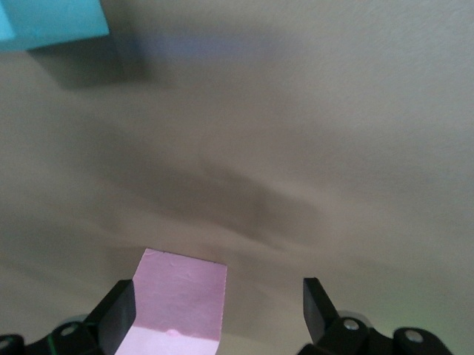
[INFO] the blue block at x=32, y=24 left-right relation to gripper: left
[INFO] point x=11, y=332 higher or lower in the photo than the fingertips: lower
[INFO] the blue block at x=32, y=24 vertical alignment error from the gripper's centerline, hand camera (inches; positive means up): +4.9
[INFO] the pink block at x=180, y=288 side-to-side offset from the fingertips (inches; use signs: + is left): +1.1
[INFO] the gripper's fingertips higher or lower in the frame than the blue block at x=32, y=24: lower
